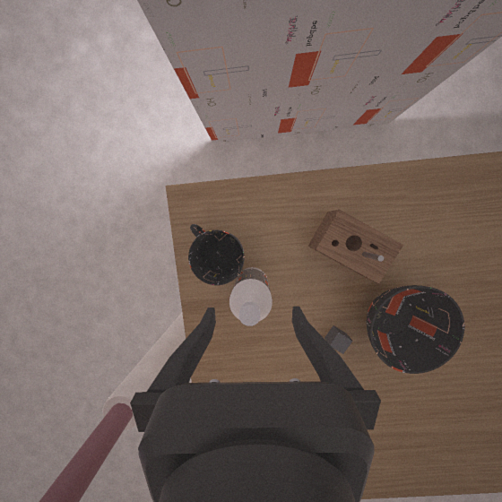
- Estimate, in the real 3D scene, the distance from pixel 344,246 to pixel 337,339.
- 8 inches
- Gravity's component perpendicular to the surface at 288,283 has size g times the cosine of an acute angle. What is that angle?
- 0 degrees
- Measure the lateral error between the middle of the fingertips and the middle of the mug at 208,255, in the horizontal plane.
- 3 inches
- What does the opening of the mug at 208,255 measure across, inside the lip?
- 4 inches
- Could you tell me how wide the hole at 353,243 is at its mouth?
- 1 inch
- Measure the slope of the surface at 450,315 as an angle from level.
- 74 degrees
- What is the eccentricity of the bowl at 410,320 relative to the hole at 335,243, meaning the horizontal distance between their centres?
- 8 inches
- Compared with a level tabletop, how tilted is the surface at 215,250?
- 0 degrees
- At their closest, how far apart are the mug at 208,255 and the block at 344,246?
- 5 inches
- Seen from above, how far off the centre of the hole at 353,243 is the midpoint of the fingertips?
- 7 inches
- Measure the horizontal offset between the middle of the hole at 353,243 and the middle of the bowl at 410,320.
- 7 inches
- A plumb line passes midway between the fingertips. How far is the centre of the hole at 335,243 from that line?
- 6 inches
